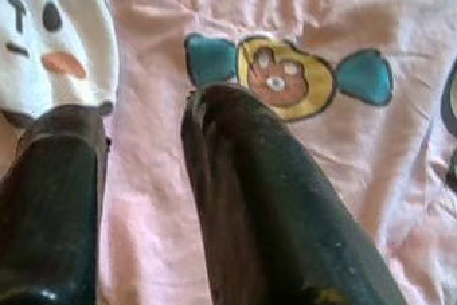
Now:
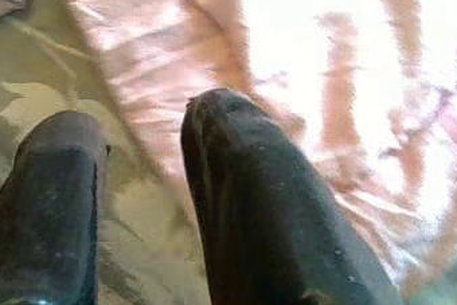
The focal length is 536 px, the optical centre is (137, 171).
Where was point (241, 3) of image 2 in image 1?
[138, 303]
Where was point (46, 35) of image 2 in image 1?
out of view
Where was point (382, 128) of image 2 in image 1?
out of view
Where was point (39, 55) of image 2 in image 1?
out of view
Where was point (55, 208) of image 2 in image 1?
on the gripper
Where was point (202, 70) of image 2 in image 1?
out of view
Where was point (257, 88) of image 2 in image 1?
out of view
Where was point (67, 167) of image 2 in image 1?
on the gripper
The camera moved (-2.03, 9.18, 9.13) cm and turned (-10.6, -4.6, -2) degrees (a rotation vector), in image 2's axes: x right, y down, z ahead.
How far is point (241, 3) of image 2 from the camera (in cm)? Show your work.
Same point in image 1: (138, 303)
Lens distortion: small
Corrected for the turn = (138, 303) rotated by (10.6, 4.6, 2) degrees = (178, 202)
Shift in y = 202 − 3 = 199 px
Pixels from centre = 202 − 171 = 31 px
Depth = (focal length × move down − pixels from centre × move ahead) ÷ shift = (536 × 9.18 − 31 × 9.13) ÷ 199 = (4920.48 − 283.03) ÷ 199 = 4637.45 ÷ 199 = 23.3 cm
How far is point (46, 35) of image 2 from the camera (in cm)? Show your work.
Same point in image 1: out of view, so can't triangulate
Depth ≈ 27.0 cm
